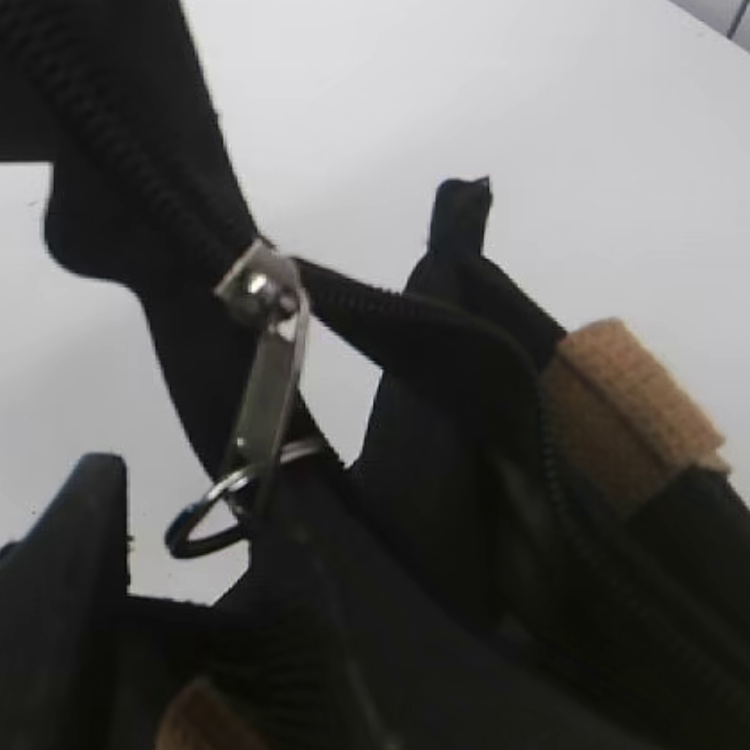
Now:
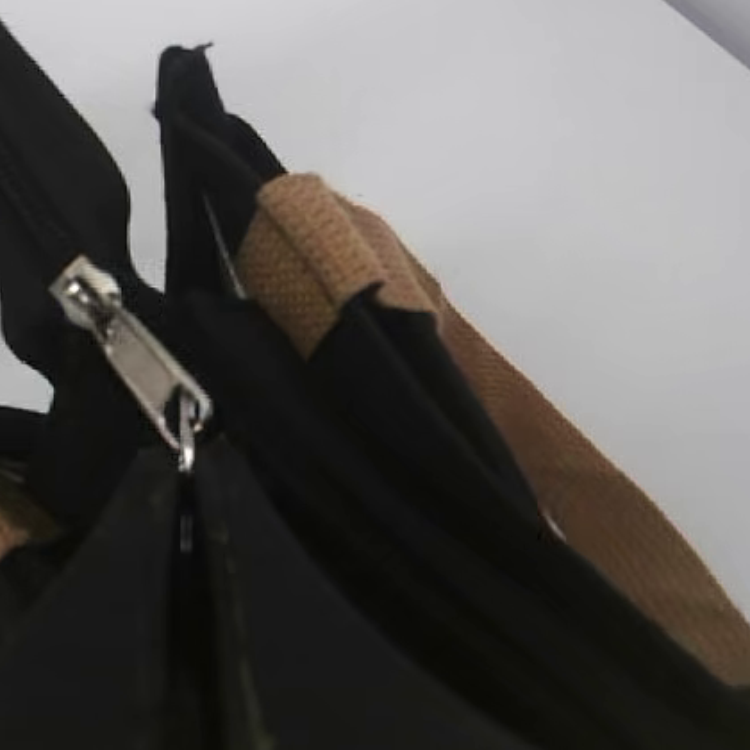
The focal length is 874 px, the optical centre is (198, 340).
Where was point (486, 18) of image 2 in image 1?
[634, 108]
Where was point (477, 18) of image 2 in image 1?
[624, 108]
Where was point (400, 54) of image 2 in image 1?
[544, 148]
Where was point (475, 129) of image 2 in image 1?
[639, 227]
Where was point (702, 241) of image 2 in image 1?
out of view
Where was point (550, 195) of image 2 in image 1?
[734, 300]
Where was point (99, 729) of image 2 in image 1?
on the gripper
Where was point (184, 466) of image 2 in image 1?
on the gripper
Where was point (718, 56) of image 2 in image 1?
out of view
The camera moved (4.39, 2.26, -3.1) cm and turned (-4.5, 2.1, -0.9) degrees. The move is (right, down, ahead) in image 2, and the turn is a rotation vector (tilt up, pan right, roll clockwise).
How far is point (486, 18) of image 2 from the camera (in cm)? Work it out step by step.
Match in image 1: (634, 108)
Lens distortion: small
Without the rotation = (634, 108) rotated by (4.5, -2.1, 0.9) degrees = (609, 44)
Parallax in x = 609 - 486 = 123 px
Pixels from centre = 609 - 198 = 411 px
Depth = (focal length × move right - pixels from centre × move ahead) / parallax = (874 × 4.39 - 411 × (-3.1)) / 123 = (3836.86 - (-1274.1)) / 123 = 5110.96 / 123 = 41.6 cm
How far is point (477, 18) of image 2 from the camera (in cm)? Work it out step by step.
Match in image 1: (624, 108)
Lens distortion: small
Without the rotation = (624, 108) rotated by (4.5, -2.1, 0.9) degrees = (599, 44)
Parallax in x = 599 - 477 = 122 px
Pixels from centre = 599 - 198 = 401 px
Depth = (focal length × move right - pixels from centre × move ahead) / parallax = (874 × 4.39 - 401 × (-3.1)) / 122 = (3836.86 - (-1243.1)) / 122 = 5079.96 / 122 = 41.6 cm
